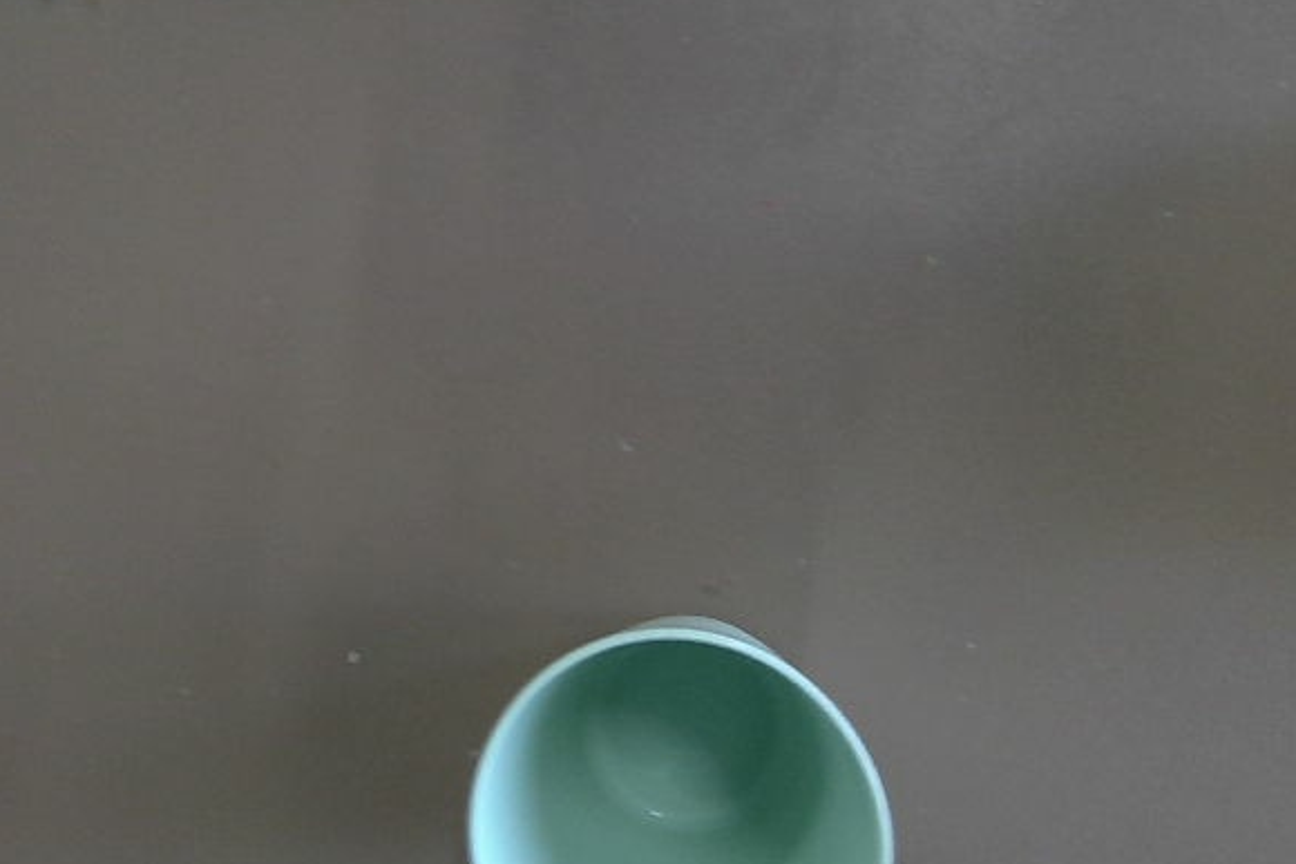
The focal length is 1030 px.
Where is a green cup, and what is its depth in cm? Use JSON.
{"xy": [680, 811], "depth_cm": 26.9}
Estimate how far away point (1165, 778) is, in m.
0.26
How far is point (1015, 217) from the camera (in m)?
0.26
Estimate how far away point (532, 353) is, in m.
0.28
